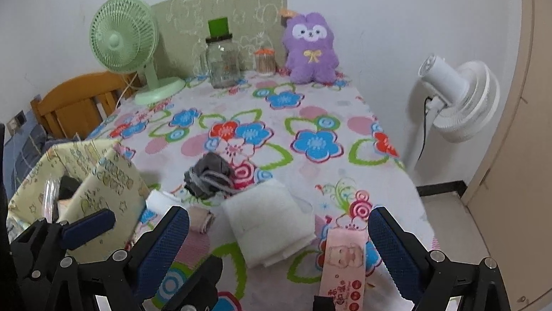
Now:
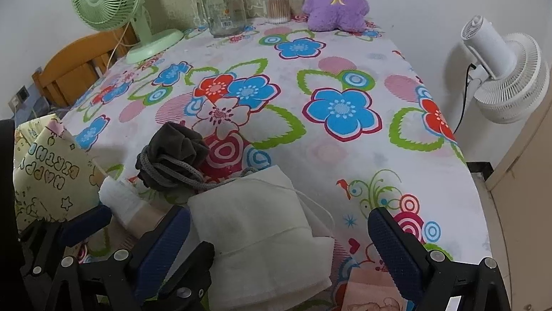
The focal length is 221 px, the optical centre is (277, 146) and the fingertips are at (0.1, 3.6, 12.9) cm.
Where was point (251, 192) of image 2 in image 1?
[263, 192]
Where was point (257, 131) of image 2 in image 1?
[261, 159]
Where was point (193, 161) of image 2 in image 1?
[227, 176]
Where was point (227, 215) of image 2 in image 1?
[249, 206]
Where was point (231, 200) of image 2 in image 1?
[251, 197]
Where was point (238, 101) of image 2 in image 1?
[244, 140]
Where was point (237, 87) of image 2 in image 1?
[242, 130]
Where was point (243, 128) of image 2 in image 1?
[252, 158]
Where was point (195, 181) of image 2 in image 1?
[228, 188]
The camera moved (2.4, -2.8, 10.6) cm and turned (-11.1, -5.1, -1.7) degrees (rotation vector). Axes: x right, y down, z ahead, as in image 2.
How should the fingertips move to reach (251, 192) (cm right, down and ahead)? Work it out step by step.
Match in image 1: (263, 192)
Lens distortion: small
With the camera's turn undone = (263, 192) rotated by (11.1, 5.1, 1.7) degrees = (282, 148)
Parallax in y = 148 − 192 = -44 px
Pixels from centre = 148 − 146 = 2 px
Depth = (focal length × move down − pixels from centre × move ahead) ÷ parallax = (221 × (-2.8) − 2 × 10.6) ÷ (-44) = (-618.8 − 21.2) ÷ (-44) = -640 ÷ (-44) = 14.5 cm
Right of the camera = (x − centre x) × depth ÷ focal length = (251 − 277) × 14.5 ÷ 221 = -1.7 cm
Down from the camera = (y − centre y) × depth ÷ focal length = (192 − 146) × 14.5 ÷ 221 = 3.0 cm
Offset = (right, down, depth) − fingertips = (-1.7, 3.0, 14.5) − (0.1, 3.6, 12.9) = (-1.8, -0.6, 1.6) cm
Between the fingers? no
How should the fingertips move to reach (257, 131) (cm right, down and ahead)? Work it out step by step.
Match in image 1: (261, 159)
Lens distortion: small
With the camera's turn undone = (261, 159) rotated by (11.1, 5.1, 1.7) degrees = (281, 116)
Parallax in x = 281 − 257 = 24 px
Pixels from centre = 281 − 277 = 4 px
Depth = (focal length × move right − pixels from centre × move ahead) ÷ parallax = (221 × 2.4 − 4 × 10.6) ÷ 24 = (530.4 − 42.4) ÷ 24 = 488 ÷ 24 = 20.3 cm
Right of the camera = (x − centre x) × depth ÷ focal length = (257 − 277) × 20.3 ÷ 221 = -1.8 cm
Down from the camera = (y − centre y) × depth ÷ focal length = (131 − 146) × 20.3 ÷ 221 = -1.4 cm
Offset = (right, down, depth) − fingertips = (-1.8, -1.4, 20.3) − (0.1, 3.6, 12.9) = (-1.9, -5.0, 7.4) cm
Between the fingers? no
